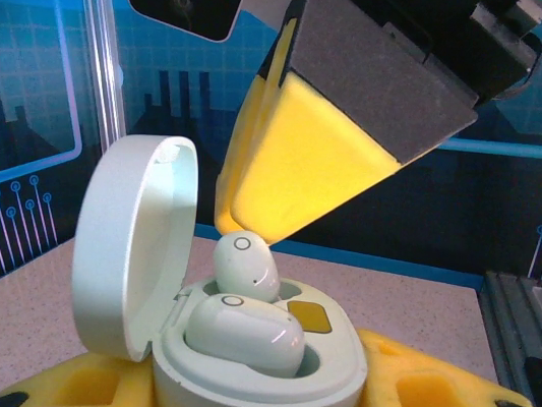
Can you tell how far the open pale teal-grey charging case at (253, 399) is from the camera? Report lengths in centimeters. 6.3 cm
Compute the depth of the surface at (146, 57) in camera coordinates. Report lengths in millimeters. 739 mm
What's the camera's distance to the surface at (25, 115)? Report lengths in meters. 0.632 m
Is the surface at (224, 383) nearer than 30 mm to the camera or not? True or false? false
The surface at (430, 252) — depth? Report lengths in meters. 0.689 m
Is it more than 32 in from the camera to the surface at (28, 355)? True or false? false
